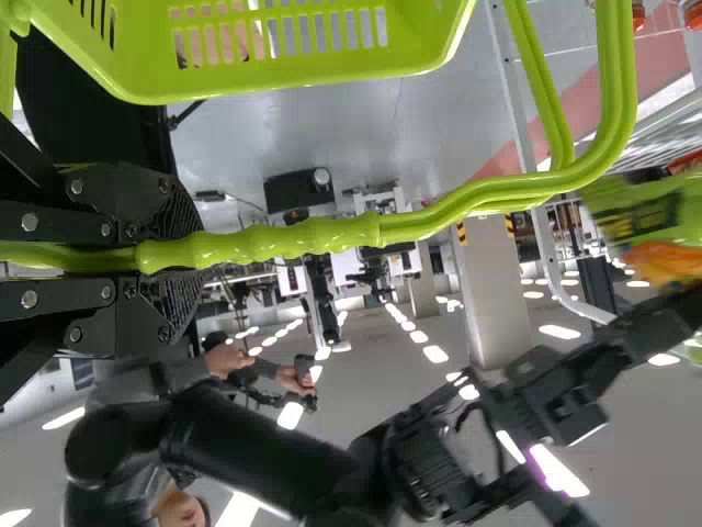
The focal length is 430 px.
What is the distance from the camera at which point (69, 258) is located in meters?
0.138

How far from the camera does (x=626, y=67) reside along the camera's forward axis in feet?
0.541

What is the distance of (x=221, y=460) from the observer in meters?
0.395

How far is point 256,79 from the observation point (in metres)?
0.335

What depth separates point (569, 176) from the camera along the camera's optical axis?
17.3 centimetres

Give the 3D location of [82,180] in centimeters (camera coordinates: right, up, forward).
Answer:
(-8.5, 2.5, 13.6)

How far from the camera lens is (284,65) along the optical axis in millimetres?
337

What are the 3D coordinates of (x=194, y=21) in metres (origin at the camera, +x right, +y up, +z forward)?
(-0.123, 0.188, 0.338)

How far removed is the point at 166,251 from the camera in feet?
0.512

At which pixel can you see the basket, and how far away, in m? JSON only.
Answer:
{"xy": [296, 75], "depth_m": 0.338}

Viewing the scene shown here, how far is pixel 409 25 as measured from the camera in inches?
13.24
